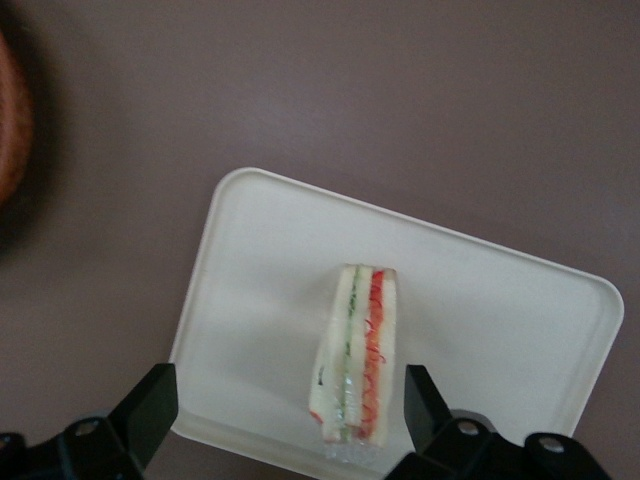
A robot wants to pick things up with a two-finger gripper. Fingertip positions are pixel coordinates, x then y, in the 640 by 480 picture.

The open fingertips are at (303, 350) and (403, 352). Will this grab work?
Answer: Yes

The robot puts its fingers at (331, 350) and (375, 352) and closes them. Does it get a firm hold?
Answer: No

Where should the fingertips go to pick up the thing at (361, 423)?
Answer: [[305, 345], [403, 357]]

